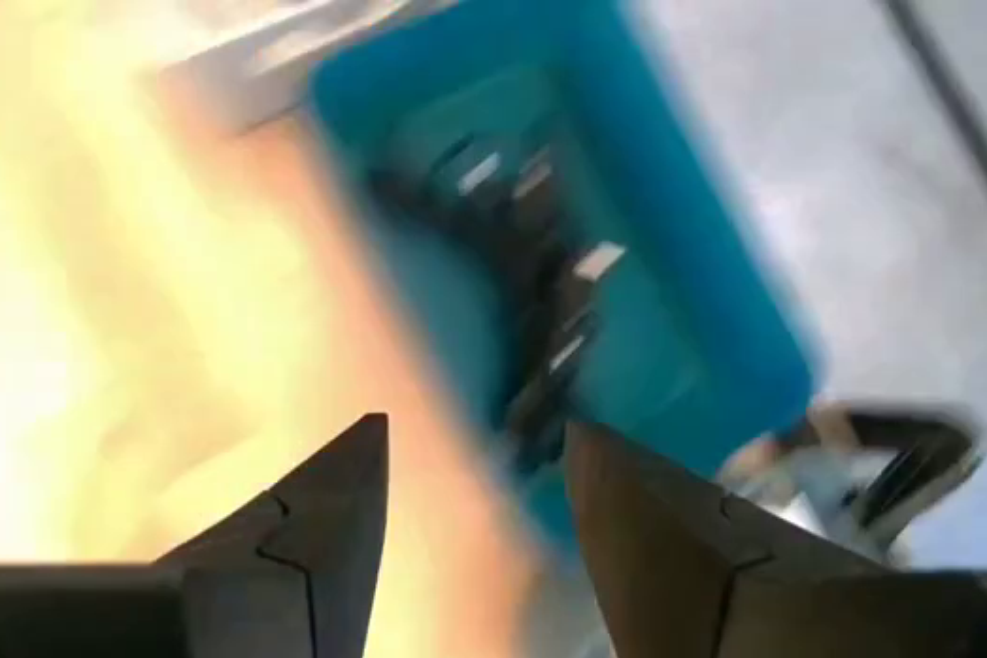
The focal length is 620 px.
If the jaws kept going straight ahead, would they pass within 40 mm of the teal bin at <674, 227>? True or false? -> false
